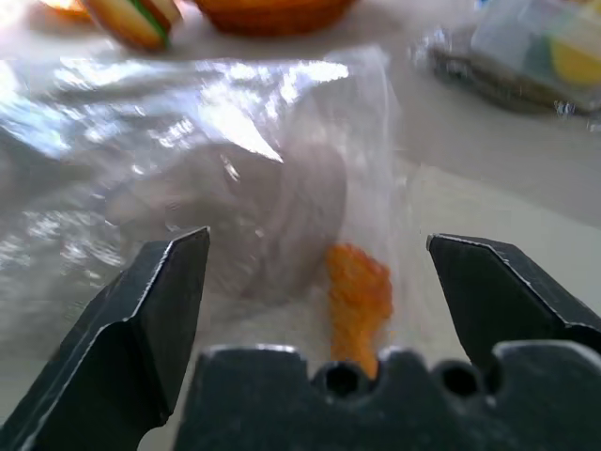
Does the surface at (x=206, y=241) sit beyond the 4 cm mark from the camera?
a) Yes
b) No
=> a)
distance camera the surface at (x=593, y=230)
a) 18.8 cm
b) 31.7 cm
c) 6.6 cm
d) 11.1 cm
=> a)
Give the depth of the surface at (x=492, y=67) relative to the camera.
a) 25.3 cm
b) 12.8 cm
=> a)
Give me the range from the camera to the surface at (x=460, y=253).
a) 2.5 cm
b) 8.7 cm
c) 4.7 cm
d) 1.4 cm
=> b)
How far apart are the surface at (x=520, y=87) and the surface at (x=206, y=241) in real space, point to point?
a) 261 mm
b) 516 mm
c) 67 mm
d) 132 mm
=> a)
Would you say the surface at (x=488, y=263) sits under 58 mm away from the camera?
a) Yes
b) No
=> b)
